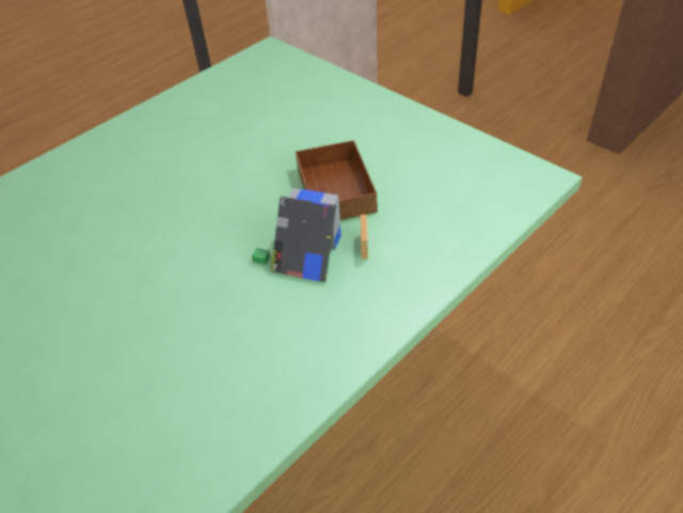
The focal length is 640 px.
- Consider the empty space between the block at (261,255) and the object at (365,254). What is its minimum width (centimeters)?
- 14.9 cm
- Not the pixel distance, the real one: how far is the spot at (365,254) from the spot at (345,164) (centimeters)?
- 24.7 cm
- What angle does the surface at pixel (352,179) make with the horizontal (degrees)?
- 0°
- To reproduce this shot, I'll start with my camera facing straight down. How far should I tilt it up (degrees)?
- 44°
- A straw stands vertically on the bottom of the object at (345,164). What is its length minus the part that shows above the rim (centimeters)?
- 4.1 cm
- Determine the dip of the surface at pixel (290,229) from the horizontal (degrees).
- 52°
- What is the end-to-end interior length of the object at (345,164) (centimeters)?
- 15.2 cm
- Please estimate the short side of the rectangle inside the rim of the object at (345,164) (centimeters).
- 10.7 cm
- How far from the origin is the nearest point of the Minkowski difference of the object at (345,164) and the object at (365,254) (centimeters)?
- 4.3 cm
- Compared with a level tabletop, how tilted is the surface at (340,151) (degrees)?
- 90°
